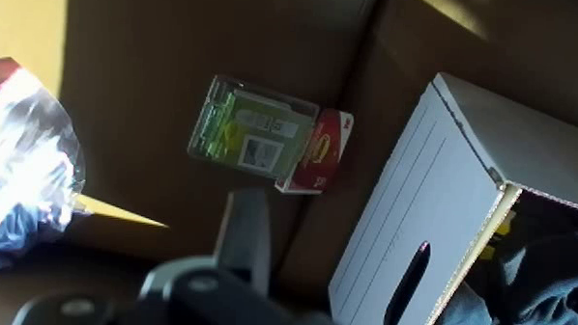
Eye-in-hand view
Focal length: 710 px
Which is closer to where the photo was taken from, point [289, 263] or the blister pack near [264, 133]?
The blister pack near [264, 133]
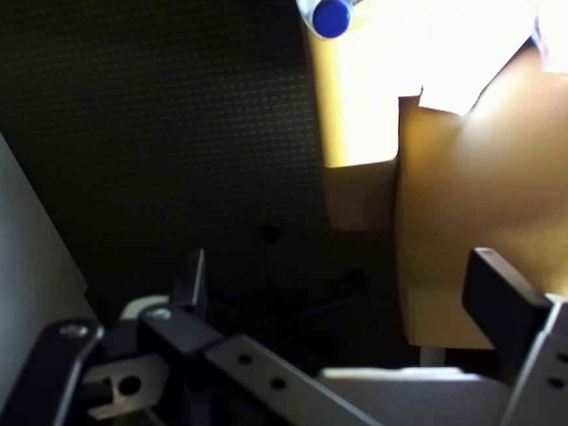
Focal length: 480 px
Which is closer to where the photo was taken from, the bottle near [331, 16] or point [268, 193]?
The bottle near [331, 16]
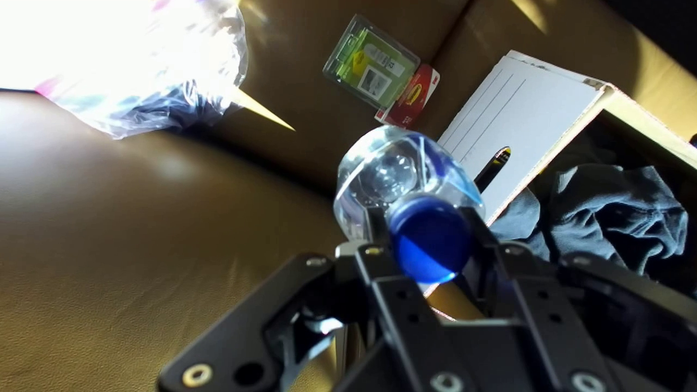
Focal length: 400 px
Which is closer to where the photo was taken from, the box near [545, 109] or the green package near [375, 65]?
The box
